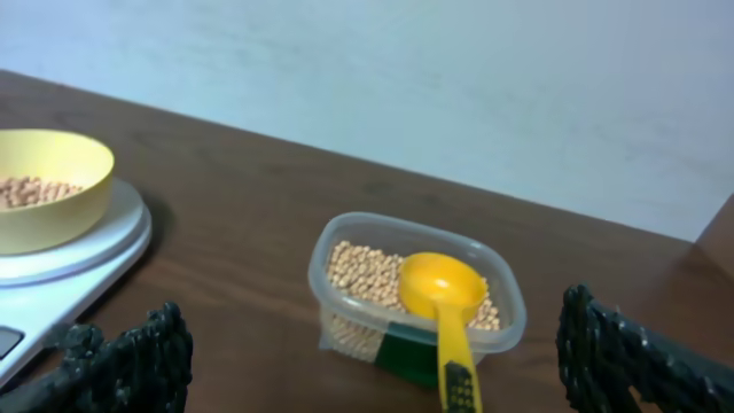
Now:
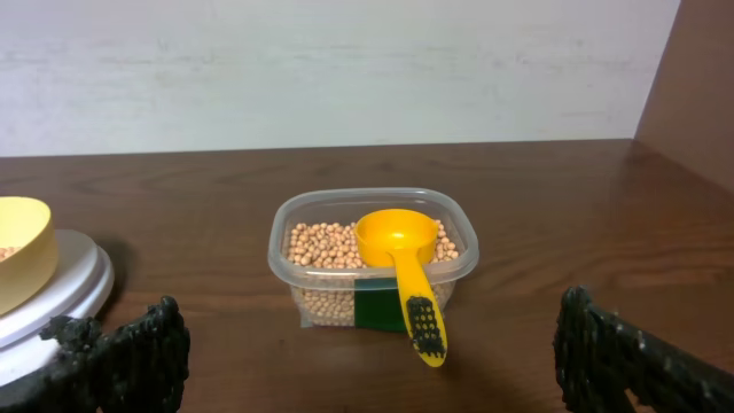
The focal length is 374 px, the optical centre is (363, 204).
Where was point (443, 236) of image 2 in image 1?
[486, 298]
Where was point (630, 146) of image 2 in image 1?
[688, 249]
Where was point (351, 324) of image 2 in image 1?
[370, 360]
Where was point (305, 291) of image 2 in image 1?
[336, 316]
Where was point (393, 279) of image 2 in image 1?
[432, 334]
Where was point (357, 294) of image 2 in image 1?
[387, 336]
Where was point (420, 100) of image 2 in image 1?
[485, 144]
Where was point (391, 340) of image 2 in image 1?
[407, 390]
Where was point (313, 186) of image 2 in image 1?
[358, 200]
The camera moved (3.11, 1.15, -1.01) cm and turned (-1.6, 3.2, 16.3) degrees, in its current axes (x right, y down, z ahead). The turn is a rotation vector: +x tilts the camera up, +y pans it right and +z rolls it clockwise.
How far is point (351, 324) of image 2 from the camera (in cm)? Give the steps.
Same point in image 1: (370, 360)
Lens distortion: small
Corrected for the turn = (370, 360) rotated by (1.6, -3.2, -16.3) degrees = (391, 342)
Parallax in x = 391 - 351 = 40 px
Pixels from centre = 391 - 363 = 28 px
Depth = (focal length * move right - pixels from centre * move ahead) / parallax = (374 * 3.11 - 28 * (-1.01)) / 40 = (1163.14 - (-28.28)) / 40 = 1191.42 / 40 = 29.8 cm
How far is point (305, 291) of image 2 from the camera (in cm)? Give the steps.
Same point in image 1: (336, 316)
Lens distortion: small
Corrected for the turn = (336, 316) rotated by (1.6, -3.2, -16.3) degrees = (346, 311)
Parallax in x = 346 - 305 = 41 px
Pixels from centre = 346 - 363 = -17 px
Depth = (focal length * move right - pixels from centre * move ahead) / parallax = (374 * 3.11 - (-17) * (-1.01)) / 41 = (1163.14 - 17.17) / 41 = 1145.97 / 41 = 28.0 cm
